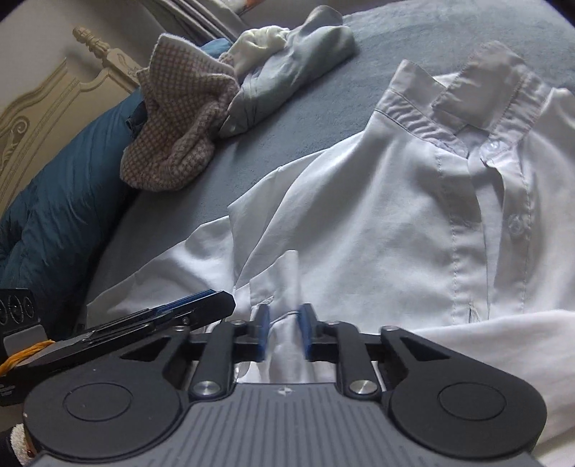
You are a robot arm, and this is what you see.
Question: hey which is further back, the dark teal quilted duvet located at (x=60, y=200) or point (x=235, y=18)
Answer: point (x=235, y=18)

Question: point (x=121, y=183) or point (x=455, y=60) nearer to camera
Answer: point (x=455, y=60)

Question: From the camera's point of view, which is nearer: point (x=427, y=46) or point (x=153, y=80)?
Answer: point (x=427, y=46)

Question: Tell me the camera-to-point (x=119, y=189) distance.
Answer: 59.3 centimetres

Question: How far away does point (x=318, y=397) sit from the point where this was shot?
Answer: 5.4 centimetres

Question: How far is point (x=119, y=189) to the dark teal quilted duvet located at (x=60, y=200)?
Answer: 20.2 centimetres

